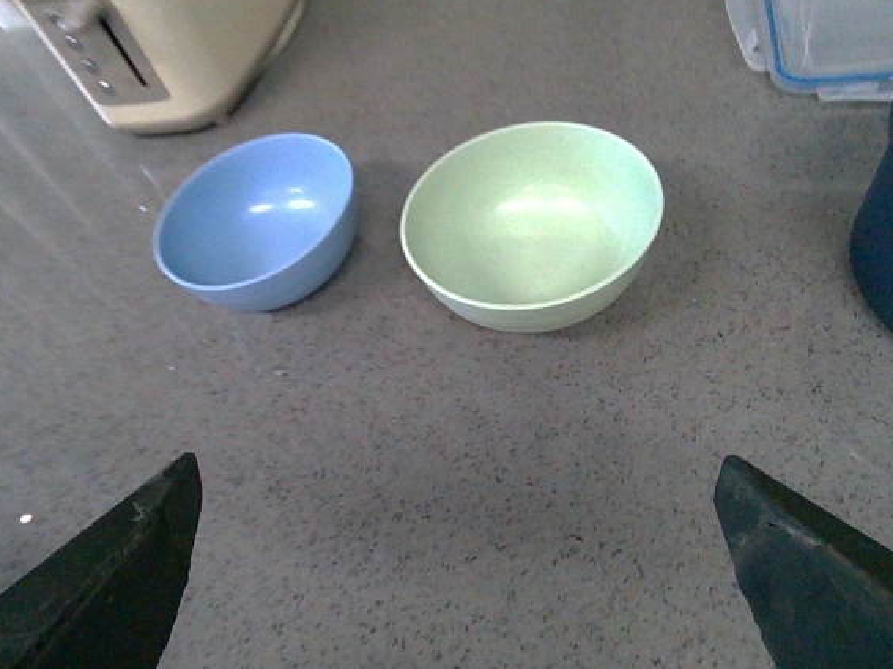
Q: how far from the green bowl @ (534, 224) are the gripper tips right now
A: 296 millimetres.
Q: The blue bowl @ (259, 222) is to the right of the end effector, true? True or false?
A: False.
Q: How far should I advance the hand so its fingertips are level with the blue bowl @ (259, 222)?
A: 339 millimetres.
